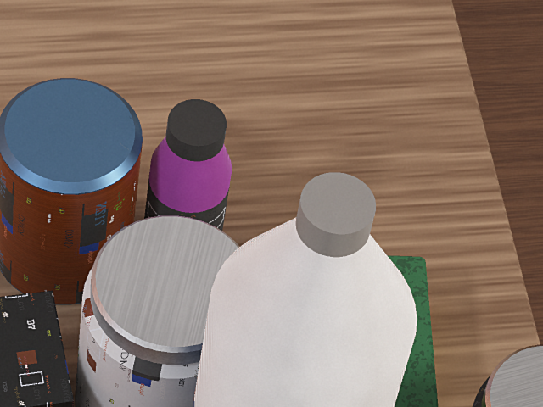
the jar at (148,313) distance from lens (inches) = 42.4
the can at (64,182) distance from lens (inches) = 44.5
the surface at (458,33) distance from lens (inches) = 53.7
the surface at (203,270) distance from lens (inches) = 43.1
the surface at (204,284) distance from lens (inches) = 42.9
